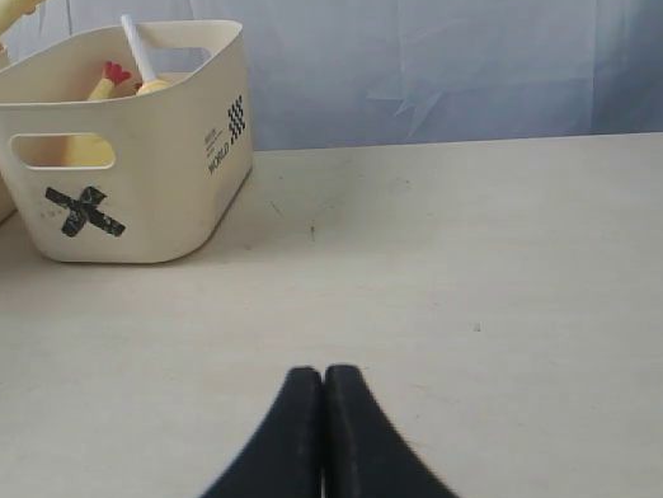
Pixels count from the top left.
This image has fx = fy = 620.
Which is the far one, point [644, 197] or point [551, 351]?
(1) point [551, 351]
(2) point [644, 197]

(2) point [644, 197]

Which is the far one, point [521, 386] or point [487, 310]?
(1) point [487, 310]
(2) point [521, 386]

(1) point [487, 310]

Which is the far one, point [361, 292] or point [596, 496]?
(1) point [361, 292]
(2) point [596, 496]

(1) point [361, 292]

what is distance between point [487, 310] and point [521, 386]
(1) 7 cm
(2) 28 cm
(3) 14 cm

(1) 7 cm

